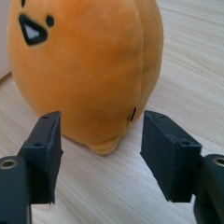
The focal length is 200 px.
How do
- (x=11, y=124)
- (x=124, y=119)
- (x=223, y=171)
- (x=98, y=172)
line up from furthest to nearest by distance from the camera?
(x=11, y=124) → (x=98, y=172) → (x=124, y=119) → (x=223, y=171)

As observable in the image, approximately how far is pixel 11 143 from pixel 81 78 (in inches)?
4.42

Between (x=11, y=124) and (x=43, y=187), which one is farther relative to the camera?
(x=11, y=124)

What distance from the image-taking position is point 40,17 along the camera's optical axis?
105 millimetres

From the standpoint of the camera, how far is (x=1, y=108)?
0.204 meters

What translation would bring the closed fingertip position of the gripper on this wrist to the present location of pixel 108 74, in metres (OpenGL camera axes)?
(0.004, 0.028, -0.003)

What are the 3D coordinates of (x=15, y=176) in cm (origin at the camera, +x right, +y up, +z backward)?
(-2.9, -2.0, -5.7)

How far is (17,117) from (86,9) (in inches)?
5.64

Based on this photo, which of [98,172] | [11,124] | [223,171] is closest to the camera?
[223,171]

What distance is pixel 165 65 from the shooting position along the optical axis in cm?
26.1

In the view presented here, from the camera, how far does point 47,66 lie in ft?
0.387

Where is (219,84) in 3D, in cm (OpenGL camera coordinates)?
(12.0, 3.1, -24.6)

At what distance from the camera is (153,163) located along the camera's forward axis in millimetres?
93

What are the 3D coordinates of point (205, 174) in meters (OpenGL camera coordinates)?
(0.030, -0.020, -0.070)

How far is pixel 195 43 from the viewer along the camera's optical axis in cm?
29.2

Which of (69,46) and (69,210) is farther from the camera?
(69,210)

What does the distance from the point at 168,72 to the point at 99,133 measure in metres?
0.142

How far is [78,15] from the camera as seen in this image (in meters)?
0.100

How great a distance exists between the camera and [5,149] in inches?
6.96

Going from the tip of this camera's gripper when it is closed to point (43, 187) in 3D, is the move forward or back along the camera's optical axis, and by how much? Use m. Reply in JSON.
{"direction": "back", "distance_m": 0.041}

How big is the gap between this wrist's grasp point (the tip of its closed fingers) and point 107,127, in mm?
34

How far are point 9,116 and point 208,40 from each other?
0.912ft

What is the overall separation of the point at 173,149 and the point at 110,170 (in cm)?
10.8

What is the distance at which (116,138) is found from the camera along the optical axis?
165 mm

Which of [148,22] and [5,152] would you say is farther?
[5,152]

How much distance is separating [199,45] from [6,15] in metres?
0.243

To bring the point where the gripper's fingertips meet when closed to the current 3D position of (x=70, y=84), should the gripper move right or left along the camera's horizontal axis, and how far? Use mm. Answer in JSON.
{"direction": "left", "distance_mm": 18}
